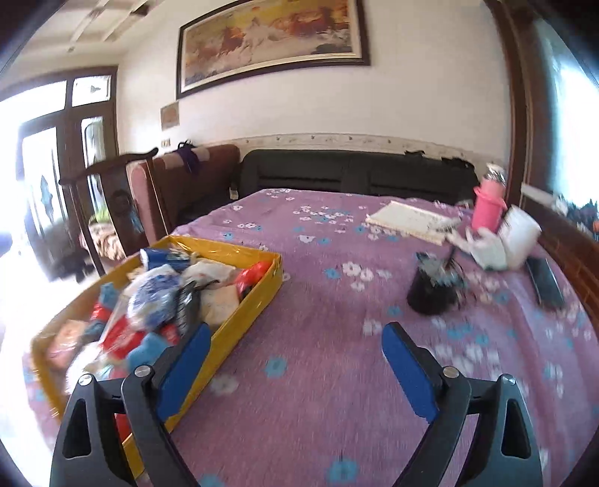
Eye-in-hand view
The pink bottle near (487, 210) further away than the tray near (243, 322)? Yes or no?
Yes.

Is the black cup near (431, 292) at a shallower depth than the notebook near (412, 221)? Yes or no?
Yes.

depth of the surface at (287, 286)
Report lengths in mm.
About 311 mm from the camera.

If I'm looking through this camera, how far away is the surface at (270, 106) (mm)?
Looks like 1601 mm.

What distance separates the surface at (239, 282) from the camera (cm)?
About 26.3 cm from the camera.

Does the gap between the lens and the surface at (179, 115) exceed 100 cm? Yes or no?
Yes.

